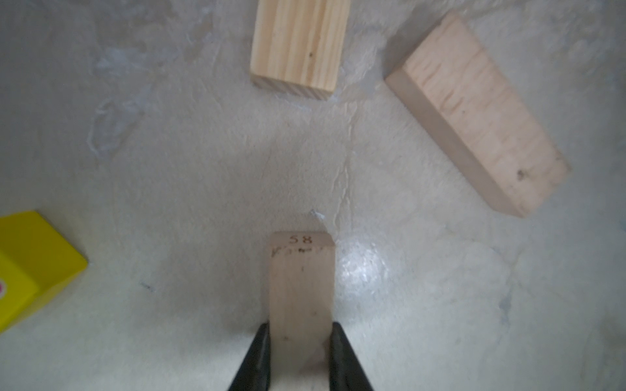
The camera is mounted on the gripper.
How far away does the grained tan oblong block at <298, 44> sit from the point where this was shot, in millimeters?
71 millimeters
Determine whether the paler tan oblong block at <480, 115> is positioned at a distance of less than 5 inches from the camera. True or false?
True
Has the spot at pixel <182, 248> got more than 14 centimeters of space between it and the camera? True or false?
False
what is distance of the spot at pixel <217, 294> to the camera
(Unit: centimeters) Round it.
10 centimeters
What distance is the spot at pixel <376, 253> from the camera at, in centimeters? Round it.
10 centimeters
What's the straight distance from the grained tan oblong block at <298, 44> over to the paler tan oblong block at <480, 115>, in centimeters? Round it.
7 centimeters
